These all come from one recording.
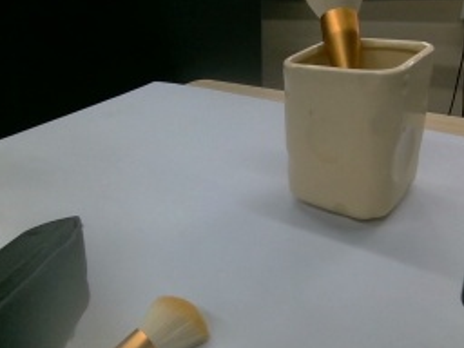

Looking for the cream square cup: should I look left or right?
Right.
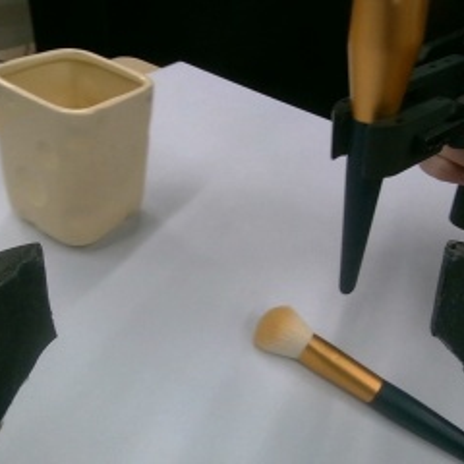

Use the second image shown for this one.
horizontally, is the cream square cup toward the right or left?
Left.
